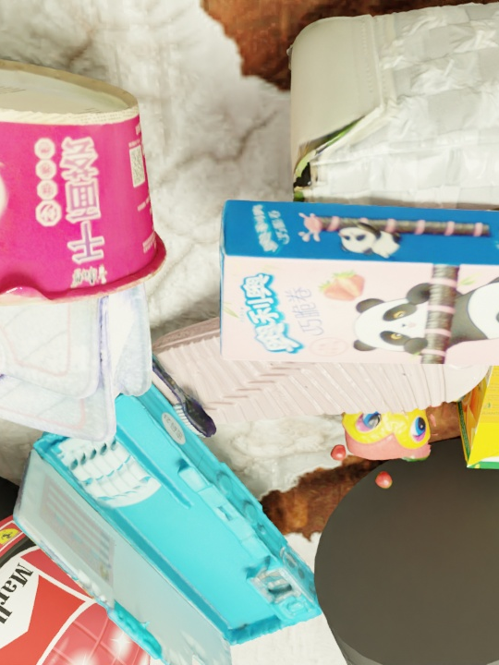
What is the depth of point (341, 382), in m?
0.497
